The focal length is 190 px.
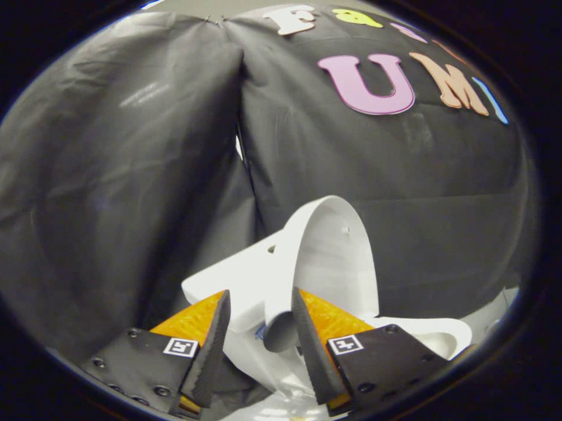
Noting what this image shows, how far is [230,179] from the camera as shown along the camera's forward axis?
1.781 feet

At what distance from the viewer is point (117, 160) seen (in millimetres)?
270

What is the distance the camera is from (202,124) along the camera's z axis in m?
0.419

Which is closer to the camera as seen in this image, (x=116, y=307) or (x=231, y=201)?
(x=116, y=307)

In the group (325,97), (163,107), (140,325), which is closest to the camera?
(140,325)

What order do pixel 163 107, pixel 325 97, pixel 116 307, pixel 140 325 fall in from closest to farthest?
pixel 116 307, pixel 140 325, pixel 163 107, pixel 325 97

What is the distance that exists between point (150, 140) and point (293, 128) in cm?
43.0

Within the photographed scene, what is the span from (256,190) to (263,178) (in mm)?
56

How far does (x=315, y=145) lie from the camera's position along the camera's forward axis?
571 millimetres

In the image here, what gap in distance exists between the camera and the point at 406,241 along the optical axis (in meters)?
0.538

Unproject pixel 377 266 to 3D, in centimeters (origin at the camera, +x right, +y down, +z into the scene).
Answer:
(33.9, 21.6, 58.2)

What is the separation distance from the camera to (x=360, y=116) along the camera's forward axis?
0.505 meters

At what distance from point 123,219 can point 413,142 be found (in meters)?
0.794

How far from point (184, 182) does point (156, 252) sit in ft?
0.620

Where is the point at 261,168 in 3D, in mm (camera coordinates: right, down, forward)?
(-62, -162, 628)

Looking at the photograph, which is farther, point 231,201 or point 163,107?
point 231,201

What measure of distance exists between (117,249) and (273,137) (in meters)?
0.568

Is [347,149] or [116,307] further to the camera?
[347,149]

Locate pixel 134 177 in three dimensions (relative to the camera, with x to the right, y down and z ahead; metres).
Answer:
(-0.287, -0.080, 0.296)

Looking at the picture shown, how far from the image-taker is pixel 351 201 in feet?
1.895

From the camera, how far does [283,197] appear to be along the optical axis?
2.076ft

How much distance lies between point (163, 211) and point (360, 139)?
584mm

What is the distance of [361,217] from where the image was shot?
57.6 cm
